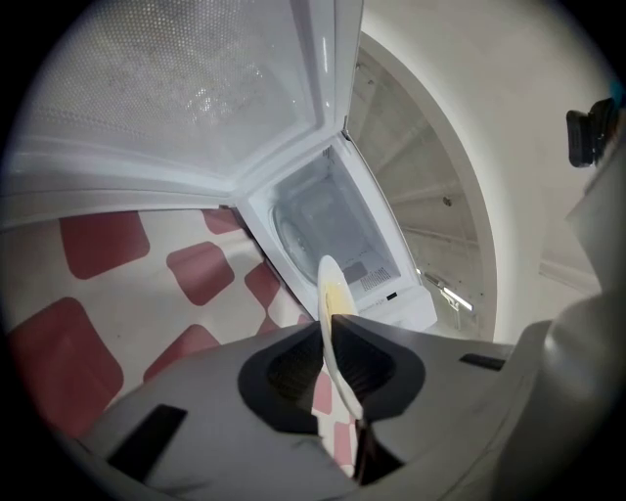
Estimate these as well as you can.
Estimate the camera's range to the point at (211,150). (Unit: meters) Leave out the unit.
0.119
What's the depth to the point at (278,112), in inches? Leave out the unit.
4.8
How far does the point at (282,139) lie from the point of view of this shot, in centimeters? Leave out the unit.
16.7
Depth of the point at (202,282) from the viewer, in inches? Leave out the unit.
5.4
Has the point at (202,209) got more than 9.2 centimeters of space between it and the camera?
Yes.
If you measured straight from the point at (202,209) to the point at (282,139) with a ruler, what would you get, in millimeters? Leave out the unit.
150
